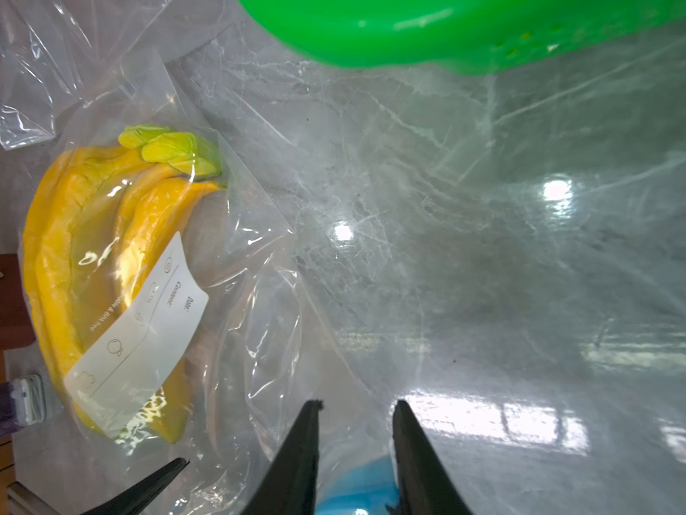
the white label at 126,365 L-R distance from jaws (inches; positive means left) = +6
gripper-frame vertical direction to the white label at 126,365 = down
